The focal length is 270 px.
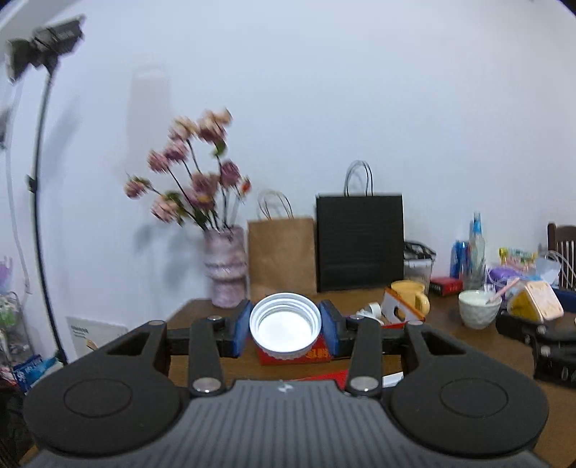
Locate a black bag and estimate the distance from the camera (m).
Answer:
[360, 241], 0.751 m

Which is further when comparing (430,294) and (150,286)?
(150,286)

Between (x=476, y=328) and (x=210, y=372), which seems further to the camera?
(x=476, y=328)

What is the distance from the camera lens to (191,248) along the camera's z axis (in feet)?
2.946

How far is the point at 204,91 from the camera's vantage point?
0.831 meters

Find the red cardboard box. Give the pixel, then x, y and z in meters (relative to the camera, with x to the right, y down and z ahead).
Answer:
(398, 311), at (0.266, 0.171, 0.592)

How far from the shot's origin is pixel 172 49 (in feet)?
2.669

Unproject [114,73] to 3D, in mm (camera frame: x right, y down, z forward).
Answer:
(-766, -741, 833)

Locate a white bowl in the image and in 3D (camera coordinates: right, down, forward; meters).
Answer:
[479,311], at (0.439, 0.163, 0.484)

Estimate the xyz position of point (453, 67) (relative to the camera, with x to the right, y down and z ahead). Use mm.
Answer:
(674, -704, 761)

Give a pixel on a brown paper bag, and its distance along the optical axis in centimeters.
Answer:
[281,256], 81.3 centimeters

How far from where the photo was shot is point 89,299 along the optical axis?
0.952m

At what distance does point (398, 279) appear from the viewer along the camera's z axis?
74.8cm

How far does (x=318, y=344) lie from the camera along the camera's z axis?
18.14 inches

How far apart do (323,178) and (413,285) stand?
1.415ft

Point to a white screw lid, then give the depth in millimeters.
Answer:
(284, 338), 136 millimeters

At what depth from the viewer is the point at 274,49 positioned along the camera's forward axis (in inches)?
31.48

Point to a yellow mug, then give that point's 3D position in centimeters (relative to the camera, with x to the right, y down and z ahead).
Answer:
(410, 293), at (31.4, 13.5, 62.5)

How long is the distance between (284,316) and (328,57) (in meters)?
0.965

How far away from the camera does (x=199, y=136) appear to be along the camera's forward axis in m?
0.556

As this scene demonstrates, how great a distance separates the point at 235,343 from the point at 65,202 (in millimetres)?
1301

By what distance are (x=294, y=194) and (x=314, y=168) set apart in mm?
107

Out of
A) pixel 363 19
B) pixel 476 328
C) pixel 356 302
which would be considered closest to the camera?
pixel 476 328
